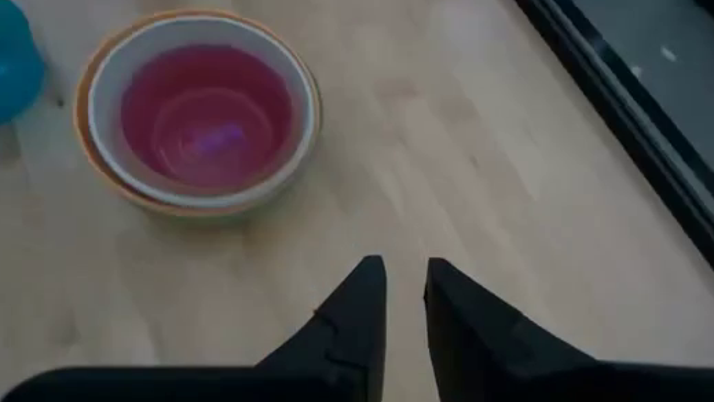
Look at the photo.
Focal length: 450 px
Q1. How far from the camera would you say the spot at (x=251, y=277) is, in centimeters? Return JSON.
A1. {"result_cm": 35}

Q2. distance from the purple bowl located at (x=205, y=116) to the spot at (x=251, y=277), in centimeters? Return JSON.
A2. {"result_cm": 14}

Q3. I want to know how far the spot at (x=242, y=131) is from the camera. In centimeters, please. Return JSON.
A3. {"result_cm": 38}

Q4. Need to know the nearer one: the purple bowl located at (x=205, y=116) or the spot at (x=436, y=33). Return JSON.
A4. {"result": "purple bowl located at (x=205, y=116)"}

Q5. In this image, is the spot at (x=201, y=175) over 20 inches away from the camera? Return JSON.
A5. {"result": false}

